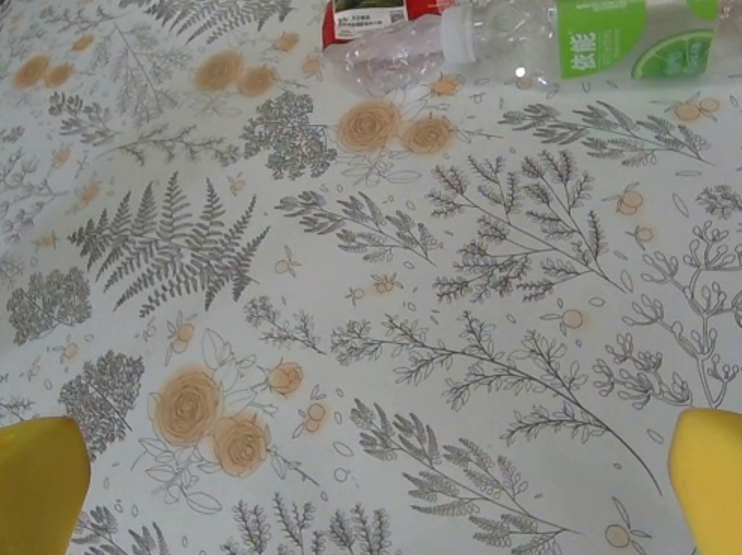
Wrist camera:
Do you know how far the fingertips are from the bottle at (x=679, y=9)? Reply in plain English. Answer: The distance from the fingertips to the bottle at (x=679, y=9) is 269 millimetres.
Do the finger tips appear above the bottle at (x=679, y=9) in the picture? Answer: No.
